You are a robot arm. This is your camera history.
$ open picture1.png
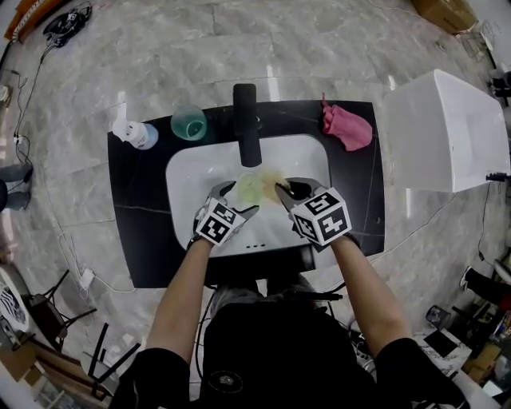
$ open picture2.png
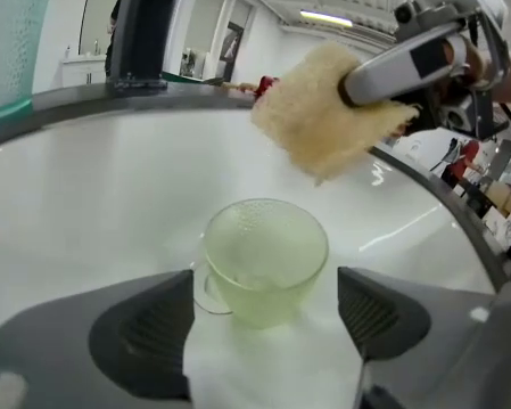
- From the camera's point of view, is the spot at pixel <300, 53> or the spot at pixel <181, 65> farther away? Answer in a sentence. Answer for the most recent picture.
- Between the spot at pixel <181, 65> and the spot at pixel <300, 53>, the object deeper in the scene is the spot at pixel <300, 53>.
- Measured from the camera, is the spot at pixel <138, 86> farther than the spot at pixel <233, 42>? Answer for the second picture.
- Nope.
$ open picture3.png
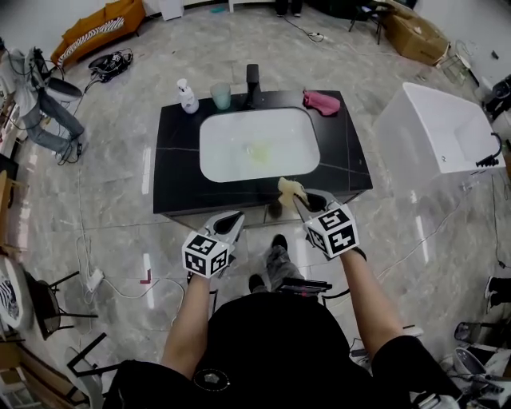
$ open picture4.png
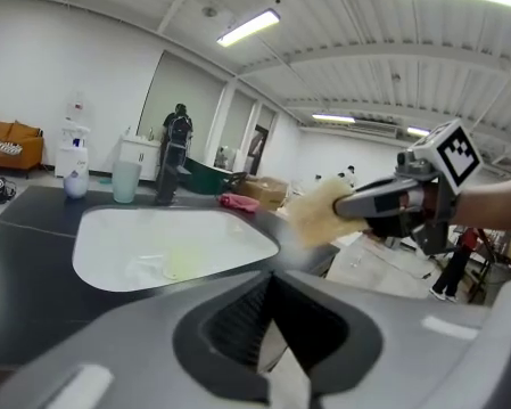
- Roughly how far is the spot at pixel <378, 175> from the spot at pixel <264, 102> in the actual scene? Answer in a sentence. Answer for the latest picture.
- The spot at pixel <264, 102> lies at a distance from the spot at pixel <378, 175> of about 12.3ft.
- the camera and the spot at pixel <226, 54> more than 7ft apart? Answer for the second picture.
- Yep.
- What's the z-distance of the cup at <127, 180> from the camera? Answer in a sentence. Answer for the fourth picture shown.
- From the lens, the cup at <127, 180> is about 1.3ft away.
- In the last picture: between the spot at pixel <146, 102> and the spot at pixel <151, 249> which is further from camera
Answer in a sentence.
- For the spot at pixel <146, 102> versus the spot at pixel <151, 249>, the deeper object is the spot at pixel <146, 102>.
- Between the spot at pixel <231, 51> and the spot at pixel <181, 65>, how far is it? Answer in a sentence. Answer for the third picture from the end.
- The spot at pixel <231, 51> lies at a distance from the spot at pixel <181, 65> of about 5.1ft.
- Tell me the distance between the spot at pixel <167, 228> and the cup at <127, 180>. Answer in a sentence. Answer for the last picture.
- As the crow flies, the spot at pixel <167, 228> to the cup at <127, 180> is 0.6ft.
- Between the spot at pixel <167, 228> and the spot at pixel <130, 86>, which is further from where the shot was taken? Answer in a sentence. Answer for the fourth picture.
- Between the spot at pixel <130, 86> and the spot at pixel <167, 228>, the greater distance from the camera belongs to the spot at pixel <130, 86>.
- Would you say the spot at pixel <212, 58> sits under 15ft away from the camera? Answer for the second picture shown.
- Yep.
